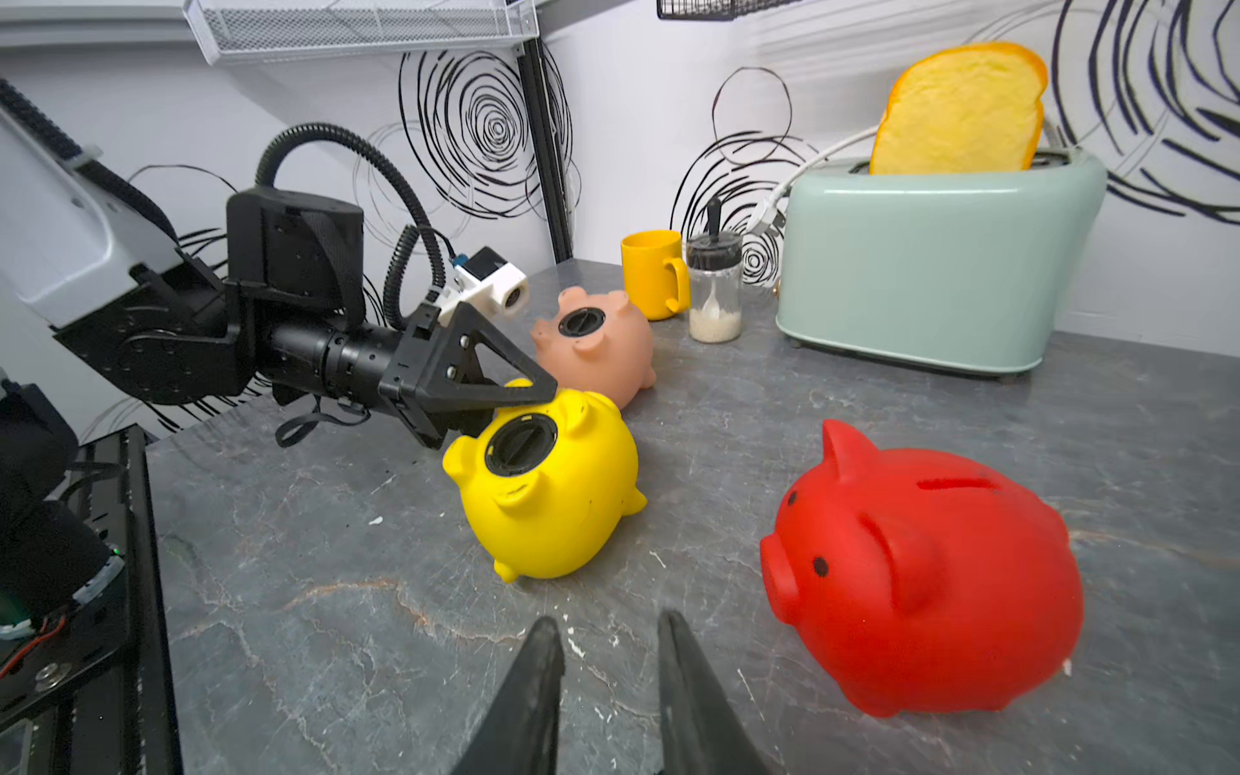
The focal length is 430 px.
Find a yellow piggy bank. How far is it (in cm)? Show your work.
Position in the image: (544, 477)
Edges: (470, 524), (633, 442)
Apparent size = sqrt((633 - 470)**2 + (524 - 442)**2) = 182 px
Physical size ~ 10.6 cm
Depth = focal length * physical size / apparent size = 430 * 10.6 / 182 = 25.0 cm
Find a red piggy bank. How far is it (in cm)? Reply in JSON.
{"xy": [923, 579], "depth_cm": 14.9}
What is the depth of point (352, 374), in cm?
28.8
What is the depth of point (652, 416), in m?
0.421
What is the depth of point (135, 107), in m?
0.492
